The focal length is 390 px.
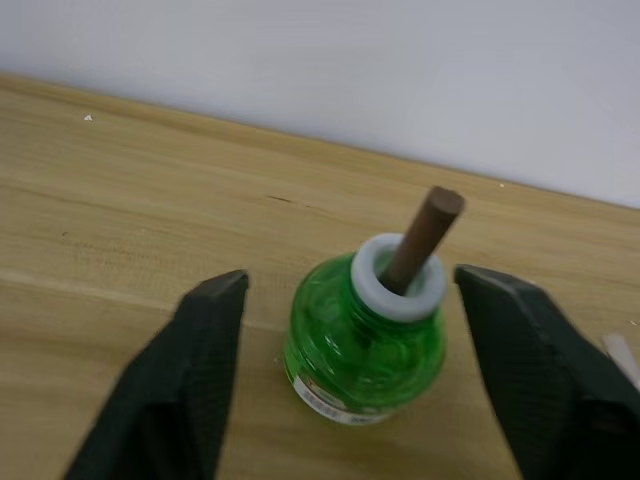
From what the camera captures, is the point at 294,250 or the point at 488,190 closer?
the point at 294,250

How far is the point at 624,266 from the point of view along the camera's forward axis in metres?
0.182

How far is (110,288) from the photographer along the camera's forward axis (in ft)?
0.418

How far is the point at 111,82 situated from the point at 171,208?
0.100 m

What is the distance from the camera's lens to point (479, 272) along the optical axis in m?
0.095

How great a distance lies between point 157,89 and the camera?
0.651 feet

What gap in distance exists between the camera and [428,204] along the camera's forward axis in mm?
71

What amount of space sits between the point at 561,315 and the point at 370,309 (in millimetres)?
36

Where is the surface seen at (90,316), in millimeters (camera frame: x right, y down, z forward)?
(-72, 24, 121)

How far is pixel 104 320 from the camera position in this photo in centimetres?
12.1

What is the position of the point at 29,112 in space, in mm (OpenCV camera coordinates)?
(-127, -56, 167)

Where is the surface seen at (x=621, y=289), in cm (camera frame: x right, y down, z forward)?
(13.3, 2.2, 17.1)

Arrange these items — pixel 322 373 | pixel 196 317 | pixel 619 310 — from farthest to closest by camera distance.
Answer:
1. pixel 619 310
2. pixel 322 373
3. pixel 196 317

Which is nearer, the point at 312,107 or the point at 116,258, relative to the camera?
the point at 116,258

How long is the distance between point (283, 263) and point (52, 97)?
137 mm

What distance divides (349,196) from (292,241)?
1.47 inches

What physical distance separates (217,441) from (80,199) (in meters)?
0.115

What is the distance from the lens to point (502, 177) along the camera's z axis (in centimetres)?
20.8

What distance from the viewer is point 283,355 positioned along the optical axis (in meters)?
0.110

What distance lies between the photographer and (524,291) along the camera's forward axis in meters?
0.078

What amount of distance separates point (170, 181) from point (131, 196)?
0.052 feet

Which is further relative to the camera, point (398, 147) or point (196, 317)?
point (398, 147)

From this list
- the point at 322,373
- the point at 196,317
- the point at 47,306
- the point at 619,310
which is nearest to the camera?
the point at 196,317
